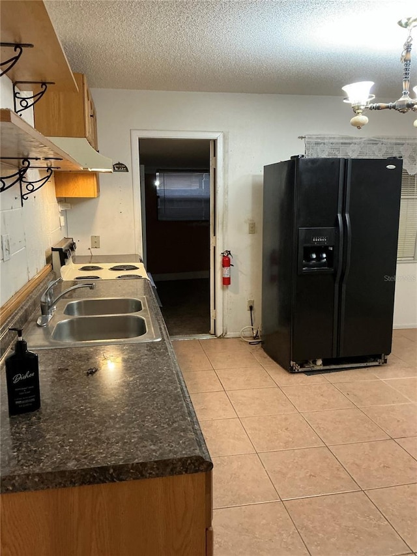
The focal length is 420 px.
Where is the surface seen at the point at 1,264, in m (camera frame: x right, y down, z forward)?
(-0.82, -0.05, 1.65)

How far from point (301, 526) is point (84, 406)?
1277mm

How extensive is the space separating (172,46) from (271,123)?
1.57 m

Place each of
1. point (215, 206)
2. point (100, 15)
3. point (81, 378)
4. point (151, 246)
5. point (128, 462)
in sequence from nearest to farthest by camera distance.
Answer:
point (128, 462) → point (81, 378) → point (100, 15) → point (215, 206) → point (151, 246)

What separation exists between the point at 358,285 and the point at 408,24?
1.88 m

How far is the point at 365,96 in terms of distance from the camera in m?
2.34

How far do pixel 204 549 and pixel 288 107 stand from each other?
3906 millimetres

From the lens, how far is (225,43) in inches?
104

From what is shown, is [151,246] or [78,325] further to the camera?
[151,246]

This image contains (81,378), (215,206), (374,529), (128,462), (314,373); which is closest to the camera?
(128,462)

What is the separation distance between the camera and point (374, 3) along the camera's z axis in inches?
83.4

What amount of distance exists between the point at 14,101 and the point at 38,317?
0.97m

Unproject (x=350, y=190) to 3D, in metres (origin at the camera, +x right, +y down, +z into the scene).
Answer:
(1.13, -0.70, 3.32)

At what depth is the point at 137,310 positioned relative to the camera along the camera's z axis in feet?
7.26

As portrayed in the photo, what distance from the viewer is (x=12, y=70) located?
58.6 inches

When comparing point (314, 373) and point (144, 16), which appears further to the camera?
point (314, 373)

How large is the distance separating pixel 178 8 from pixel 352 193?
6.23 feet

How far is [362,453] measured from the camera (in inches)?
92.3

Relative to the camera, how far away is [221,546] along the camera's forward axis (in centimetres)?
172

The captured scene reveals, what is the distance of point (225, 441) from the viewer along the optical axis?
2473 millimetres

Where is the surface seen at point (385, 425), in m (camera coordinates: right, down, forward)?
(1.12, 0.93, 2.65)

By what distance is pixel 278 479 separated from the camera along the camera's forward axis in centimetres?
214

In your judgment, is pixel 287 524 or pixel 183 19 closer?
pixel 287 524
